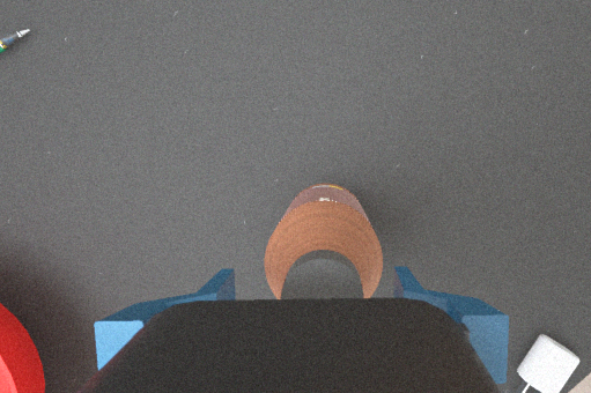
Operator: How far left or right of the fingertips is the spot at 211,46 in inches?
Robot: left: 3.0 in
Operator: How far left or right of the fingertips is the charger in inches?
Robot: right: 6.1 in
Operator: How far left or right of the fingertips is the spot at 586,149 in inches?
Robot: right: 7.5 in
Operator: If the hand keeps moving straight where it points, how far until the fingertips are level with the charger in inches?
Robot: 4.3 in
